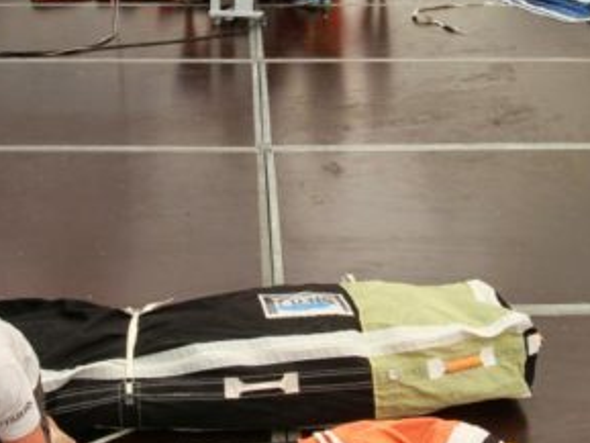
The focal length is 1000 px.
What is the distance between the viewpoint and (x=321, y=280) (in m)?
4.05

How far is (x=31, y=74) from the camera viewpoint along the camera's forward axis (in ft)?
22.0

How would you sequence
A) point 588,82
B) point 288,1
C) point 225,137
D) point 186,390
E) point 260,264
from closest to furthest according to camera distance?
1. point 186,390
2. point 260,264
3. point 225,137
4. point 588,82
5. point 288,1

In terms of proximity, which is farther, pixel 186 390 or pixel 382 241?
pixel 382 241

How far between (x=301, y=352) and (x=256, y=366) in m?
0.15

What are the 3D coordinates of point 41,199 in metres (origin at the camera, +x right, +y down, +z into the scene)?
(-1.22, -0.11, 4.78)

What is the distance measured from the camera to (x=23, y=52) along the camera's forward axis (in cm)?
719

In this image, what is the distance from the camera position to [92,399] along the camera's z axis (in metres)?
3.02

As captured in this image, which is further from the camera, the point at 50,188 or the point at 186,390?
the point at 50,188

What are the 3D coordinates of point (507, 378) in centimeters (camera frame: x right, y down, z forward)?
(67, 49, 321)

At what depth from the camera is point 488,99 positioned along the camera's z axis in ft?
20.9

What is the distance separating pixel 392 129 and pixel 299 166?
825mm

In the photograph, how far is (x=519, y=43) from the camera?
7.67 m

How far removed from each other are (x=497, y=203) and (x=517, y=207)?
0.10 meters

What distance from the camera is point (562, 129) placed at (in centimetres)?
581

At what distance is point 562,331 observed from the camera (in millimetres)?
3747

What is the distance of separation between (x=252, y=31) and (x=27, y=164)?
3.14 metres

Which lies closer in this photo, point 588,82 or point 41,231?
point 41,231

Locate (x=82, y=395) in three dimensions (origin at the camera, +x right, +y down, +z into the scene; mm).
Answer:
(-643, 524, 3025)

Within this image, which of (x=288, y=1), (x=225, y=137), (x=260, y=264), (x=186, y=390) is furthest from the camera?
(x=288, y=1)

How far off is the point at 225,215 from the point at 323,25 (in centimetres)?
386

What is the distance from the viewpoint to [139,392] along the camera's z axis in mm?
3039

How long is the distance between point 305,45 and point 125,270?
3797 millimetres
